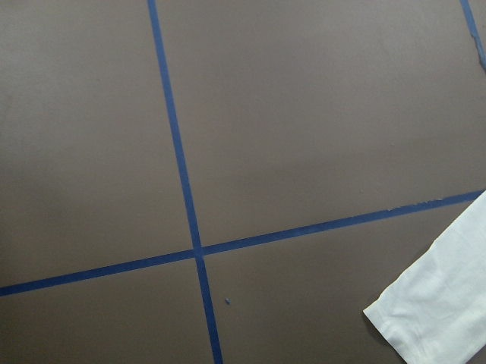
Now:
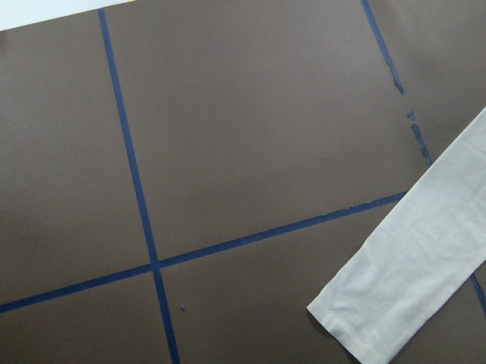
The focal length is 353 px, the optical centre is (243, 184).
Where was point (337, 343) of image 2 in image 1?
[394, 352]
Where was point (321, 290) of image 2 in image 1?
[381, 294]
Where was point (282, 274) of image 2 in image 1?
[338, 272]
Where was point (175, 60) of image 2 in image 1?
[230, 17]
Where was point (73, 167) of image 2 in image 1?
[110, 135]
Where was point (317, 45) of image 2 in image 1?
[395, 12]
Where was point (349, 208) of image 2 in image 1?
[418, 204]
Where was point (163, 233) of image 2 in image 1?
[208, 216]
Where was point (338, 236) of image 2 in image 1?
[403, 234]
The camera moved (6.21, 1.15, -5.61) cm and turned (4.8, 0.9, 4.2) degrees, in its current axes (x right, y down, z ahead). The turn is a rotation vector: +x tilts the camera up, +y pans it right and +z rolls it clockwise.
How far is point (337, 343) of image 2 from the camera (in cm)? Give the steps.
Match in image 1: (394, 352)
Lens distortion: small
Without the rotation = (394, 352) rotated by (-4.8, -0.9, -4.2) degrees = (407, 376)
Shift in x = 407 - 337 = 70 px
Pixels from centre = 407 - 243 = 164 px
Depth = (focal length × move right - pixels from centre × move ahead) / shift = (353 × 6.21 - 164 × (-5.61)) / 70 = (2192.13 - (-920.04)) / 70 = 3112.17 / 70 = 44.5 cm
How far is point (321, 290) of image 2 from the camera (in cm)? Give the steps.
Match in image 1: (381, 294)
Lens distortion: small
Without the rotation = (381, 294) rotated by (-4.8, -0.9, -4.2) degrees = (387, 316)
Shift in x = 387 - 321 = 66 px
Pixels from centre = 387 - 243 = 144 px
Depth = (focal length × move right - pixels from centre × move ahead) / shift = (353 × 6.21 - 144 × (-5.61)) / 66 = (2192.13 - (-807.84)) / 66 = 2999.97 / 66 = 45.5 cm
